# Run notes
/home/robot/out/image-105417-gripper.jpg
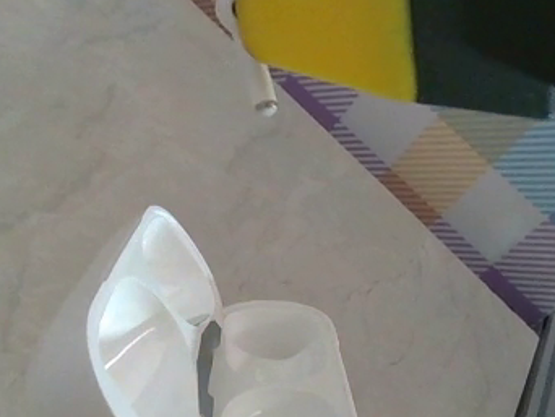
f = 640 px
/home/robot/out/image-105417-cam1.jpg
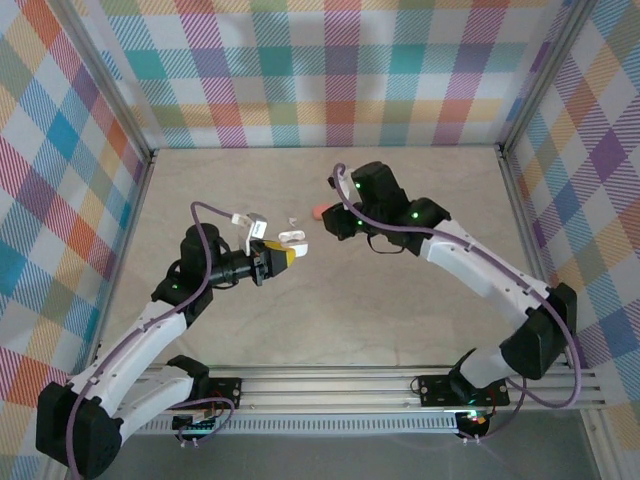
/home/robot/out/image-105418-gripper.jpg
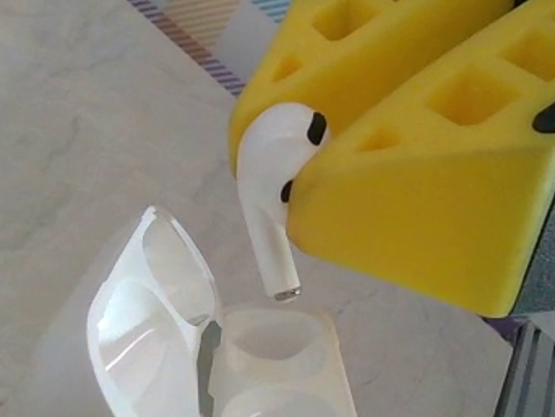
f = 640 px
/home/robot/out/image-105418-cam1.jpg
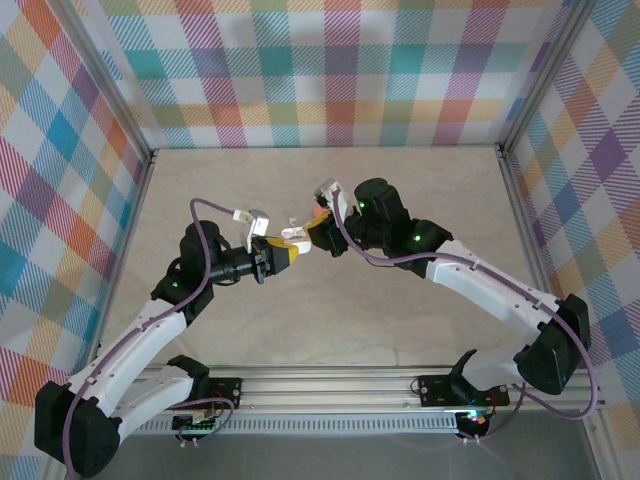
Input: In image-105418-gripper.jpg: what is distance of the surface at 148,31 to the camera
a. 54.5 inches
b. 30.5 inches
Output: b. 30.5 inches
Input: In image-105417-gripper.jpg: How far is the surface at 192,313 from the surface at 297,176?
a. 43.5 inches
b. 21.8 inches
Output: b. 21.8 inches
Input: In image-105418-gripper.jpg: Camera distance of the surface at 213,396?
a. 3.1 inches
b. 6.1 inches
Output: a. 3.1 inches
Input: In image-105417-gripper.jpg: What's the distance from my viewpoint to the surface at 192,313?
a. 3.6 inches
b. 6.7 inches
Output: a. 3.6 inches
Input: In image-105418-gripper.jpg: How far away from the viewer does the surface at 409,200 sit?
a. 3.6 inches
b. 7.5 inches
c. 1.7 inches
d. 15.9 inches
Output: a. 3.6 inches
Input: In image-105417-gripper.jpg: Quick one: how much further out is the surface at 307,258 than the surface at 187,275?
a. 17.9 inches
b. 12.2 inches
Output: a. 17.9 inches
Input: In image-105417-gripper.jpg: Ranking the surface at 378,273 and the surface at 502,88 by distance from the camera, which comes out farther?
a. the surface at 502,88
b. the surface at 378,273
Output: b. the surface at 378,273
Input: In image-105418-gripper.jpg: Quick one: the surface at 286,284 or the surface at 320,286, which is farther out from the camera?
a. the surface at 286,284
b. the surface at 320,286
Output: b. the surface at 320,286
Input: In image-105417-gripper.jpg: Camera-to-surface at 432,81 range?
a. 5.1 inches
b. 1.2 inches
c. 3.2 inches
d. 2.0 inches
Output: a. 5.1 inches
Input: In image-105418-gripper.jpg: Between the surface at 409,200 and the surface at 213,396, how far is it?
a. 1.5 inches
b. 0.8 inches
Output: a. 1.5 inches
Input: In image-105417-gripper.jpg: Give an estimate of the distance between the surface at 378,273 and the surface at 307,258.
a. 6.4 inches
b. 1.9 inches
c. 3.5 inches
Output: c. 3.5 inches
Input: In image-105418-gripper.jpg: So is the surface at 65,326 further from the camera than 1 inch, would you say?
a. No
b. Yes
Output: b. Yes
